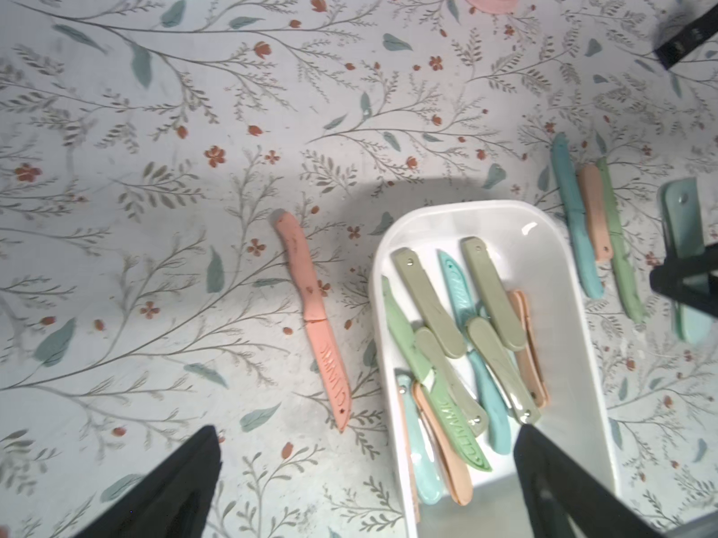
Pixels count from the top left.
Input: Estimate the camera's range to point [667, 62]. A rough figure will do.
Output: 15 inches
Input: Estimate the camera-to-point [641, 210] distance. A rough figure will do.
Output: 13 inches
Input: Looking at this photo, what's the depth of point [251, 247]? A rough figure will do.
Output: 10 inches
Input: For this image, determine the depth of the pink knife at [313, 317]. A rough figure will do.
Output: 10 inches
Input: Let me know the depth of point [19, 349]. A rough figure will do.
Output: 8 inches
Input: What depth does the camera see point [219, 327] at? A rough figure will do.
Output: 9 inches
